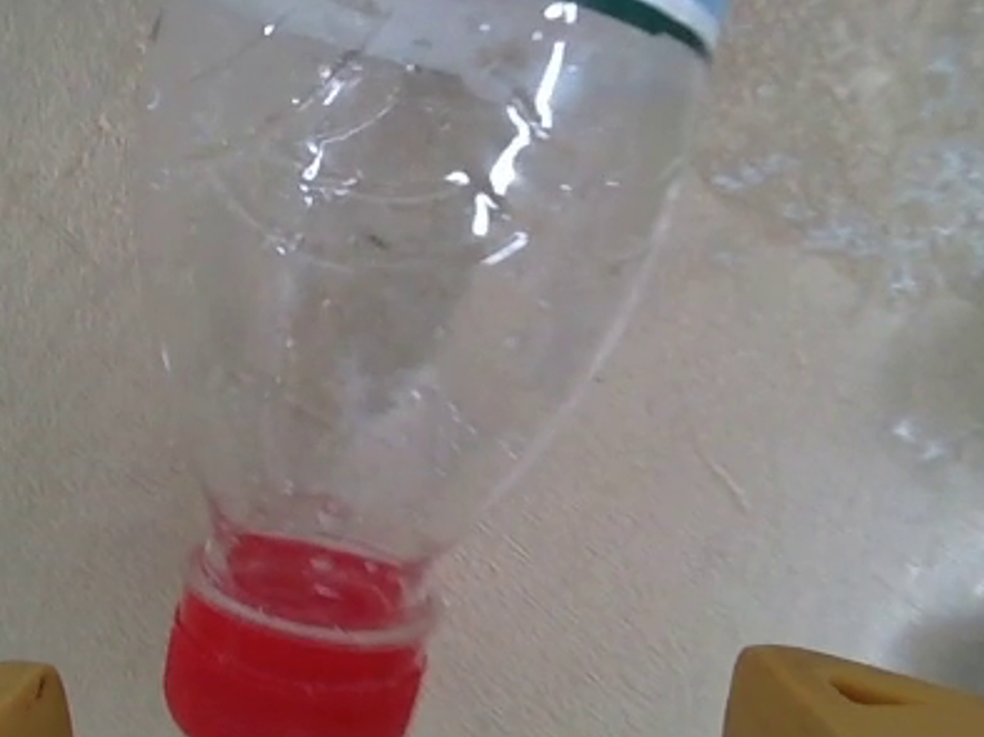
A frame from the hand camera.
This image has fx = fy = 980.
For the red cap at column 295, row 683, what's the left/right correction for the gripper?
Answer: left 1.0 cm
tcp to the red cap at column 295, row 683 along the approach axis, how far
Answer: 1.1 cm
